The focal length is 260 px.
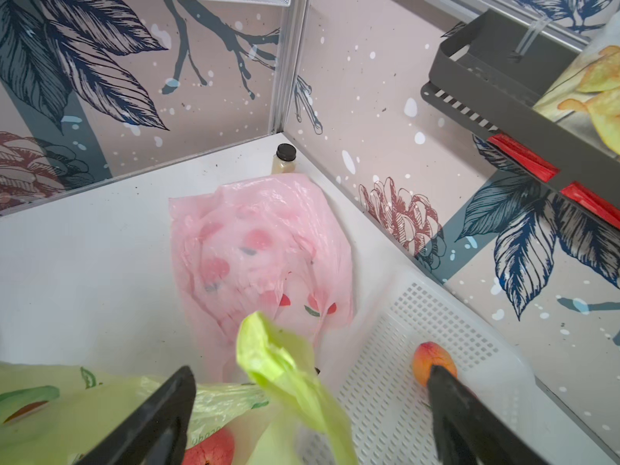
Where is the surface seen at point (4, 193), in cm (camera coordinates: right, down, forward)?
(-57.0, -6.7, 48.4)

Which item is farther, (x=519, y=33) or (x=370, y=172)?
(x=370, y=172)

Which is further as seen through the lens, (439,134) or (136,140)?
(136,140)

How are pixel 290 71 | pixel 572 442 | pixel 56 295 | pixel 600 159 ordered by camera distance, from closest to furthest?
pixel 600 159 → pixel 56 295 → pixel 572 442 → pixel 290 71

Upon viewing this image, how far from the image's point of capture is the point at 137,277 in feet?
1.449

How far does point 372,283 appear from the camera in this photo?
0.553 meters

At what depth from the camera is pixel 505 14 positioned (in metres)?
0.341

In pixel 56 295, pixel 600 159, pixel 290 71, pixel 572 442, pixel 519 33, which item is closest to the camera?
pixel 600 159

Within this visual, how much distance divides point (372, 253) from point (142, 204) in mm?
497

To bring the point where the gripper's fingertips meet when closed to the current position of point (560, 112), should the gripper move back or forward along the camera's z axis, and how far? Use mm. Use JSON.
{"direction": "forward", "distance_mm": 179}

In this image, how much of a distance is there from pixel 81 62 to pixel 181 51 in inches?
6.72

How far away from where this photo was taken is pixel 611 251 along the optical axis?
0.412 metres

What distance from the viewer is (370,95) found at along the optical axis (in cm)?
59.1

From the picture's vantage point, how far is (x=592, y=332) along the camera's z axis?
469 millimetres

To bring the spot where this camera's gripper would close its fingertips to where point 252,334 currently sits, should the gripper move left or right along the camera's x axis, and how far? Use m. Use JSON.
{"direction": "left", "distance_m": 0.024}

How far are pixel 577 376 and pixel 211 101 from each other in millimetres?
954

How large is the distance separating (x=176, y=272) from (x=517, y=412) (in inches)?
22.18

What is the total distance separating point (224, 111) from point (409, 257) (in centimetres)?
59.3

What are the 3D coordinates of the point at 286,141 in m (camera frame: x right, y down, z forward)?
(-0.067, -0.250, 0.764)

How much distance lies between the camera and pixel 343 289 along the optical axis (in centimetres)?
49.4

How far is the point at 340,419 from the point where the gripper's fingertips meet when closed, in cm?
3.4

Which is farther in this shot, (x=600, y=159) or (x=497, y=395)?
(x=497, y=395)

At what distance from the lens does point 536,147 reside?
28.7 cm

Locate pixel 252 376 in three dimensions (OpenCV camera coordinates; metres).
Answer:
(-0.023, 0.054, 0.104)

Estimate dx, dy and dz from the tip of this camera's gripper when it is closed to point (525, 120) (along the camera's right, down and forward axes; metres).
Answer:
(0.234, -0.163, 0.186)

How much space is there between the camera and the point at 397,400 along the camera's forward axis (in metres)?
0.428

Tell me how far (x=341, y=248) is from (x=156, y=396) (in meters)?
0.459
